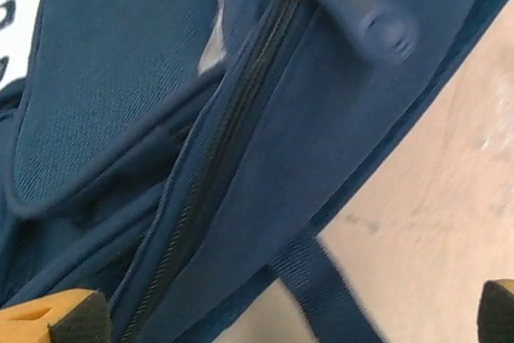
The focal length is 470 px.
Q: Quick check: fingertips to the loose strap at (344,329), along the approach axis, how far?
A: Around 51 millimetres.
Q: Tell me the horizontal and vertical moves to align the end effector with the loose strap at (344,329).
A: Right 20 millimetres and down 66 millimetres.
